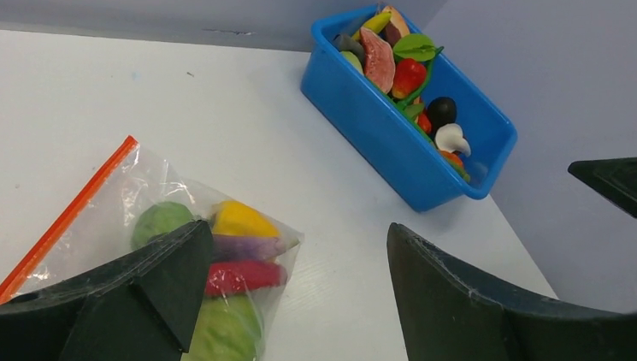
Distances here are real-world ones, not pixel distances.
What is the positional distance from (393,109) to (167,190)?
0.350 meters

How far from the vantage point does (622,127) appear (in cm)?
68.2

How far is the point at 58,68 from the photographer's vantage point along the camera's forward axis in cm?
48.0

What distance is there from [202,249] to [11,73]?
18.80 inches

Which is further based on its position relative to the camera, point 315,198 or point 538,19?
point 538,19

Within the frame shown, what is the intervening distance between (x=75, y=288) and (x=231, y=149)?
0.479 metres

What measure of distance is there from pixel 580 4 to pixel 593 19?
39 mm

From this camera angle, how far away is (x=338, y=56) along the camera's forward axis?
1.925ft

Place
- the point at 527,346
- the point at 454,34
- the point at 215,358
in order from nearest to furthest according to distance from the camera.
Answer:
1. the point at 527,346
2. the point at 215,358
3. the point at 454,34

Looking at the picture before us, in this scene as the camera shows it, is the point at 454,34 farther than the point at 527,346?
Yes

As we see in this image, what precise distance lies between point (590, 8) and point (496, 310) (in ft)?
2.794

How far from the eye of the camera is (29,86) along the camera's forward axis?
1.469 feet

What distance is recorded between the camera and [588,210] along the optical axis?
735 millimetres

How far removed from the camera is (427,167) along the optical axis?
0.592 m

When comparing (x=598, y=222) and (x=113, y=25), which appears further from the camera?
(x=598, y=222)

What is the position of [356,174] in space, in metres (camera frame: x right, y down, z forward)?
(0.066, -0.011, 0.650)

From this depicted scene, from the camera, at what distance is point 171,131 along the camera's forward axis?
1.686ft

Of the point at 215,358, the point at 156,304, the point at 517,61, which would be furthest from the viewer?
the point at 517,61

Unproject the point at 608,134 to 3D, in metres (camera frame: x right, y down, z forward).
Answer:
(0.539, -0.085, 0.699)

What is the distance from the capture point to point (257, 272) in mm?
363

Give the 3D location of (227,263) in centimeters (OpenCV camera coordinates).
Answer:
(-8.6, 7.8, 34.5)

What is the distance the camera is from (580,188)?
74.2 cm

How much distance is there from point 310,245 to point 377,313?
13.4cm
